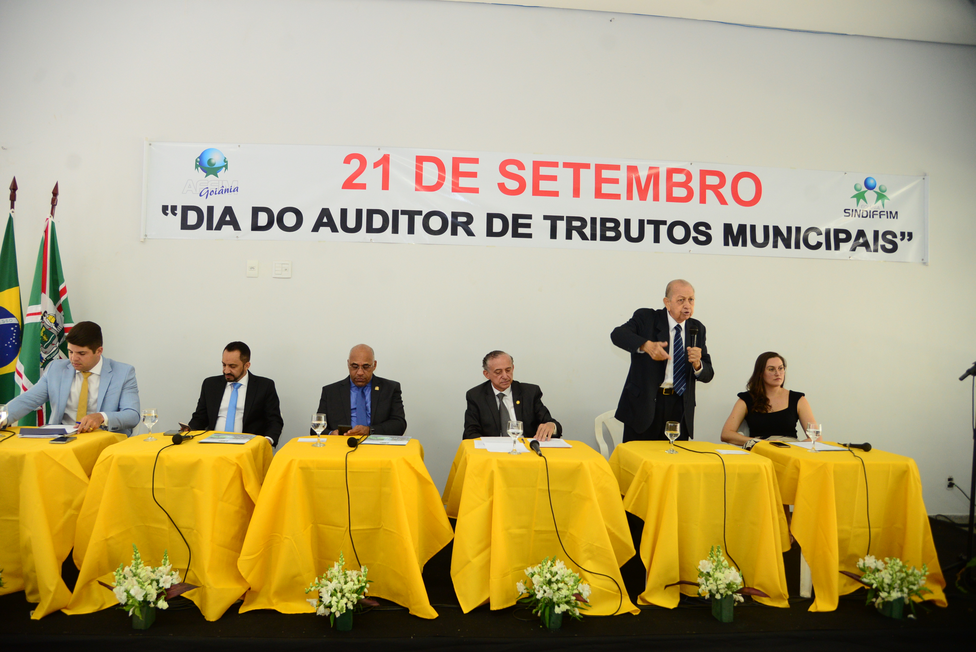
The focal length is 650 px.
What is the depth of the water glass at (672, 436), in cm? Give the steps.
Endpoints: (673, 421), (670, 453)
Physical size ≈ 17.2 cm
Apparent size = √((673 − 670)² + (453 − 421)²) = 32 px
Depth = focal length × physical size ÷ apparent size = 650 × 17.2 ÷ 32 = 349.4 cm
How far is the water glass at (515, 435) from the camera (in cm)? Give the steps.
Endpoints: (515, 420), (515, 454)
Physical size ≈ 17.4 cm
Apparent size = 454 − 420 = 34 px
Depth = focal length × physical size ÷ apparent size = 650 × 17.4 ÷ 34 = 332.6 cm
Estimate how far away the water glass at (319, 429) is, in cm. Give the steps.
Endpoints: (318, 413), (318, 447)
Physical size ≈ 17.7 cm
Apparent size = 447 − 413 = 34 px
Depth = focal length × physical size ÷ apparent size = 650 × 17.7 ÷ 34 = 338.4 cm
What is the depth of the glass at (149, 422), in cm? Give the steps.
Endpoints: (149, 409), (151, 441)
Physical size ≈ 17.2 cm
Apparent size = √((151 − 149)² + (441 − 409)²) = 32 px
Depth = focal length × physical size ÷ apparent size = 650 × 17.2 ÷ 32 = 349.4 cm
